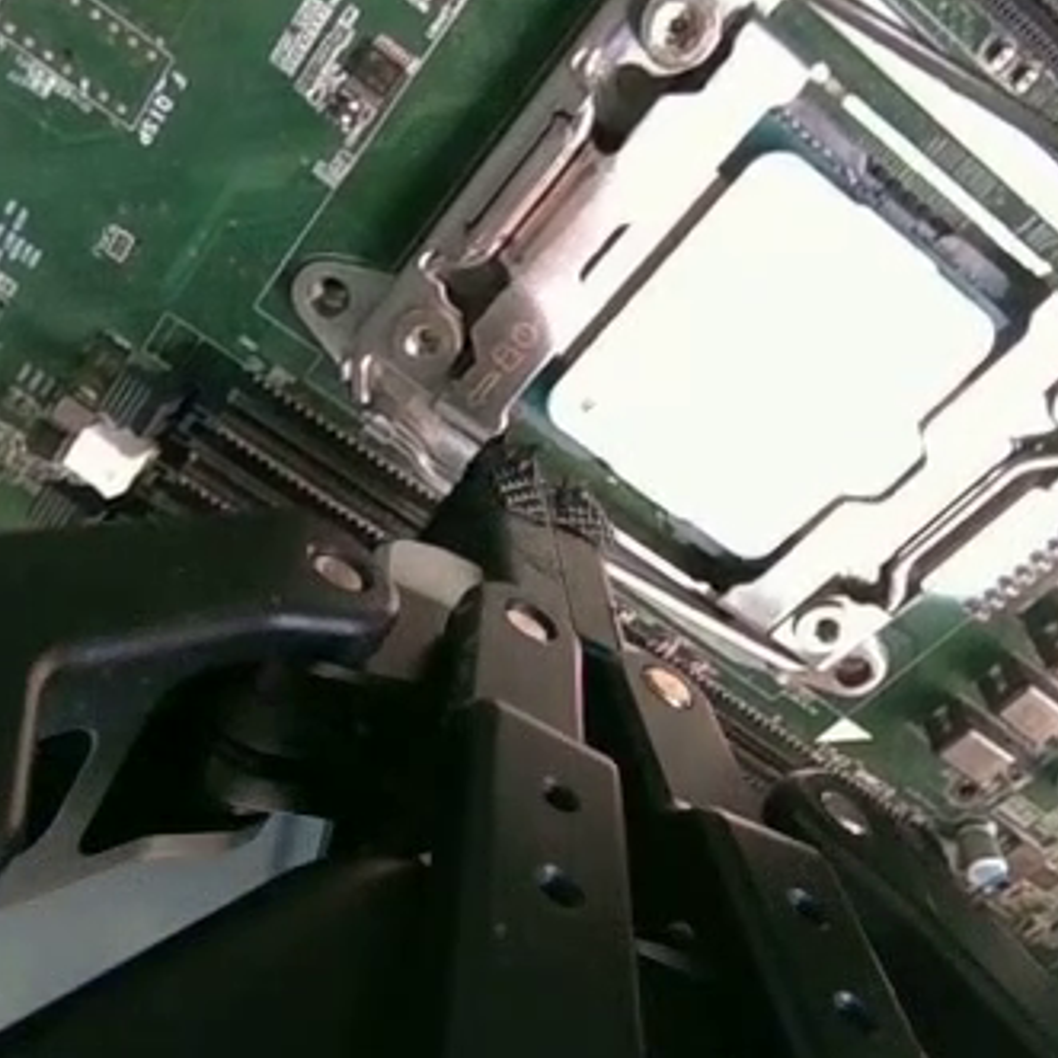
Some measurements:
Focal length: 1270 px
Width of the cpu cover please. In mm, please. 43 millimetres
